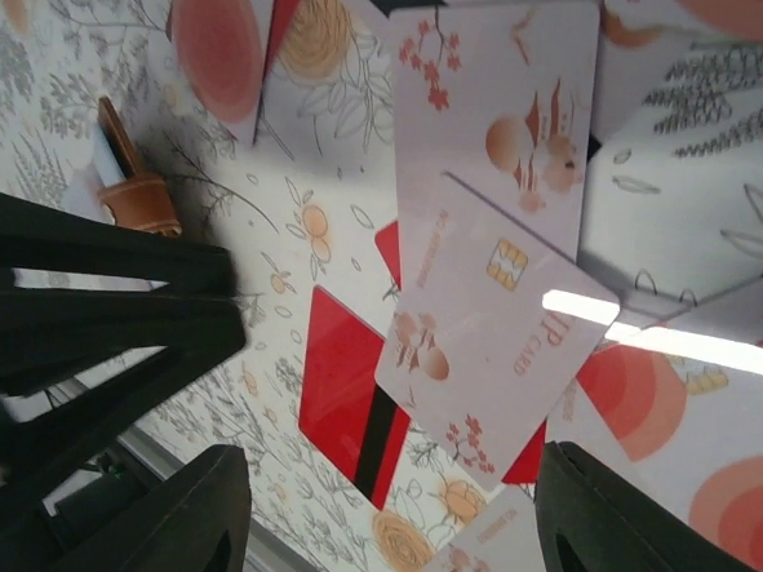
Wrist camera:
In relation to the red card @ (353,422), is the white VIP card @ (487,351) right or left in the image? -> right
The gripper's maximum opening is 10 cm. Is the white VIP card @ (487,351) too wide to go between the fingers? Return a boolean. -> False
